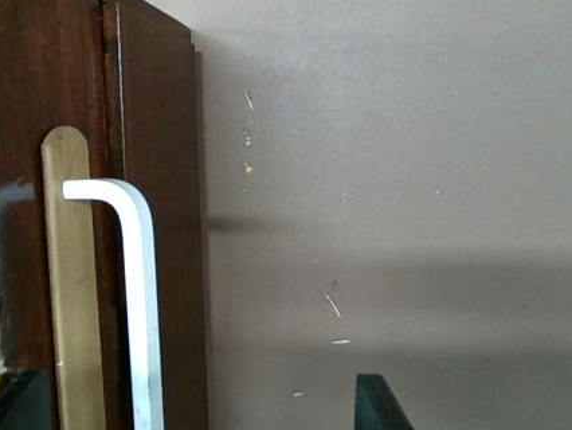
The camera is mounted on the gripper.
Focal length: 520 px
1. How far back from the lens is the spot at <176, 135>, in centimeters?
29.2 cm
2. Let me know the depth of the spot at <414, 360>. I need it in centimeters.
33.6 cm
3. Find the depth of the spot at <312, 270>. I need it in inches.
13.4 in
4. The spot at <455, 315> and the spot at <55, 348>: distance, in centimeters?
23.4 cm
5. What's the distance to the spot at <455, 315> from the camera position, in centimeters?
32.8 cm
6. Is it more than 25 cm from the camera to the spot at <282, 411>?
yes
